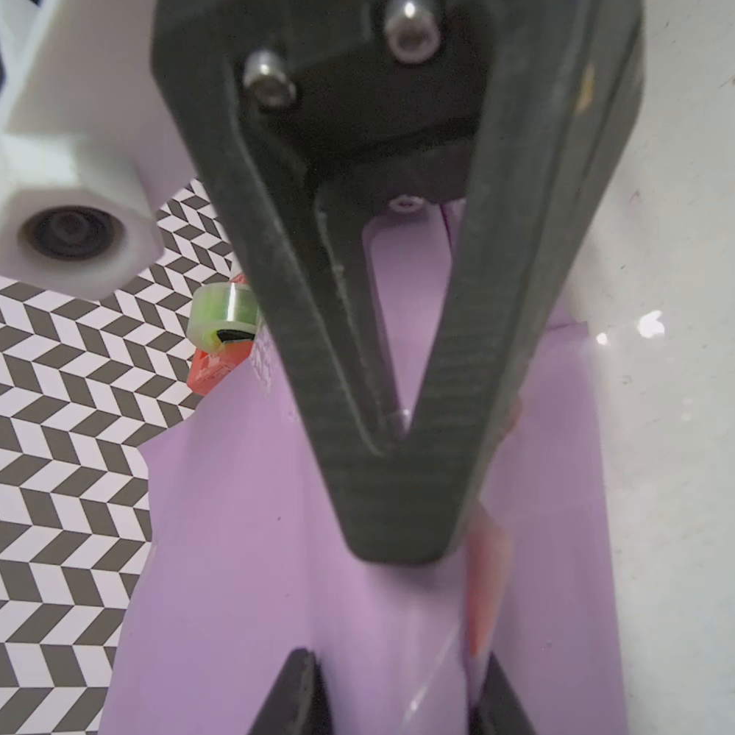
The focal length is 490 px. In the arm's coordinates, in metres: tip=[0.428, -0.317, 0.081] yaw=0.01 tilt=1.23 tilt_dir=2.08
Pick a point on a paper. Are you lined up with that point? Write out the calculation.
Paper: at (248, 560)
Where the gripper would land if lowered vertically: (582, 660)
Offset right in the image: about -0.067 m
Offset up in the image: about 0.027 m
Image right, in the arm's axes = (cos(yaw), sin(yaw)) = (cos(0.01), sin(0.01)) = (1.000, 0.010)
Image up, in the arm's axes = (-sin(yaw), cos(yaw)) = (-0.010, 1.000)
Move = offset right * image right + offset up * image up = -0.067 * (1.000, 0.010) + 0.027 * (-0.010, 1.000) = (-0.067, 0.026) m
New position = tip + move = (0.428, -0.317) + (-0.067, 0.026) = (0.361, -0.291) m
Length of the move = sqrt((-0.067)^2 + 0.026^2) = 0.072 m
Lined up (within 0.02 m)? 0.072 >= 0.02, so no
